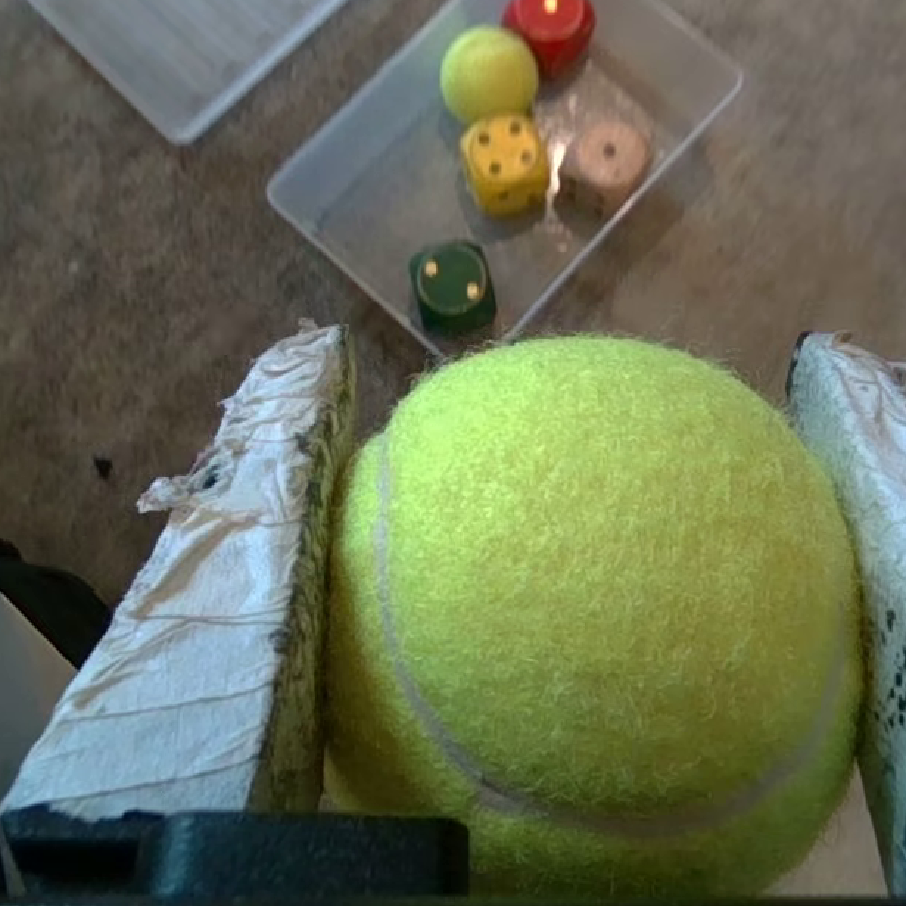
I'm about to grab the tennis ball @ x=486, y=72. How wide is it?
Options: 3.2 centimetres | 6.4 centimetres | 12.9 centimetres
6.4 centimetres
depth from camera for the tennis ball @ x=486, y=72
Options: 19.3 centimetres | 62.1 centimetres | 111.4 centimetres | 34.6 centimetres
62.1 centimetres
